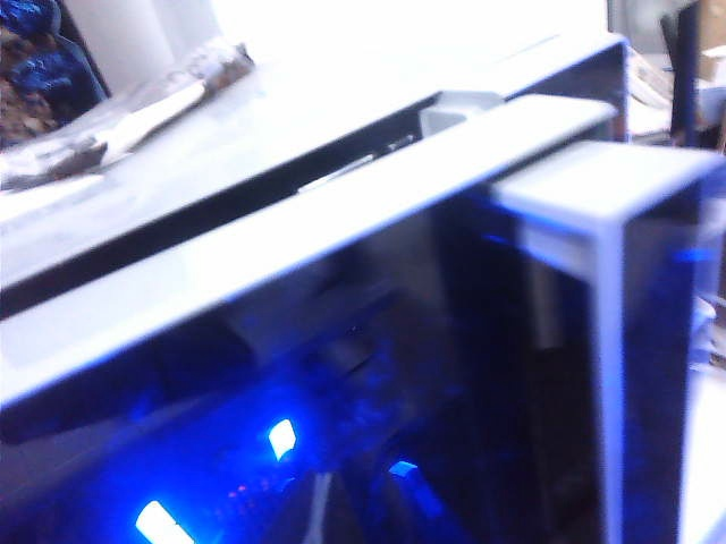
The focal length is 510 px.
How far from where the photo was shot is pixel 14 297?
123 mm

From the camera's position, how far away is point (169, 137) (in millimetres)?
223

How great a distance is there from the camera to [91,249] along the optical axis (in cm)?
12.9

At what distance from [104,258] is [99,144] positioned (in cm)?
9.8

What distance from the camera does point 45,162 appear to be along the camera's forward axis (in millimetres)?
200

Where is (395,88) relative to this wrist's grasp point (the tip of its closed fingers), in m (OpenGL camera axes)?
(0.018, 0.109, -0.105)

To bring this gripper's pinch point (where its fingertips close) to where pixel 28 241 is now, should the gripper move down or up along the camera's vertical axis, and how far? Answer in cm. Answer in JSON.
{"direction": "up", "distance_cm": 4.7}

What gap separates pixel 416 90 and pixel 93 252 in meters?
0.122

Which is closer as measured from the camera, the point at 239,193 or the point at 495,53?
the point at 239,193

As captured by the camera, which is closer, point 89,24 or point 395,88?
point 395,88

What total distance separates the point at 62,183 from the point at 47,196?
0.51 inches

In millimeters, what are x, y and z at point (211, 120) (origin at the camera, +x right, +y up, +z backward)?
(-72, 69, -232)

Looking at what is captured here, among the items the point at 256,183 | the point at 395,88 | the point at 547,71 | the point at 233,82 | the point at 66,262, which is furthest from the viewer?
the point at 233,82

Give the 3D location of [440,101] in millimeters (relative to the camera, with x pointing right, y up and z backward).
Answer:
(24, 60, -178)

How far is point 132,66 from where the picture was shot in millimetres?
622

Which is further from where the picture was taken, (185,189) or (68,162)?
(68,162)

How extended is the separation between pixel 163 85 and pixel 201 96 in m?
0.021

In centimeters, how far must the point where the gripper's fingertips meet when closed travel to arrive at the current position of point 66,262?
8.3

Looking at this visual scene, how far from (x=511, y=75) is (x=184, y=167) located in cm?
11.4

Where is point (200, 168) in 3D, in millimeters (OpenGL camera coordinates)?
(-56, 34, -167)

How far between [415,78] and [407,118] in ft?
0.136

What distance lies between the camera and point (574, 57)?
178 millimetres

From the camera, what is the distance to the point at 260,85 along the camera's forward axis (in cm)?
29.2

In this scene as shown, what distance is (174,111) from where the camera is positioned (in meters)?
0.260

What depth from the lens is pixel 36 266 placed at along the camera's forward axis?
0.412 feet

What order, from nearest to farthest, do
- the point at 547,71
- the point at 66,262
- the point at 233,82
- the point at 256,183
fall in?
the point at 66,262 < the point at 256,183 < the point at 547,71 < the point at 233,82

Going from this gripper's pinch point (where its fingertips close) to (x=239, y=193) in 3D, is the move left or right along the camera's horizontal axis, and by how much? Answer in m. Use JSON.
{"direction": "left", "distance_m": 0.028}
